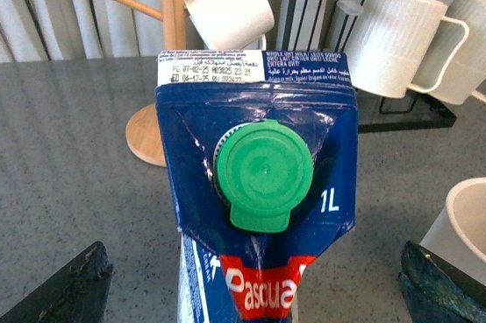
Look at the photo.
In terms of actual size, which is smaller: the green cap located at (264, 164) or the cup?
green cap
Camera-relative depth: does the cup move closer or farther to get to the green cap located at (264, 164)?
closer
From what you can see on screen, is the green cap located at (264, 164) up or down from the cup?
down
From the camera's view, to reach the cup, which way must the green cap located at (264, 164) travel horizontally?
right
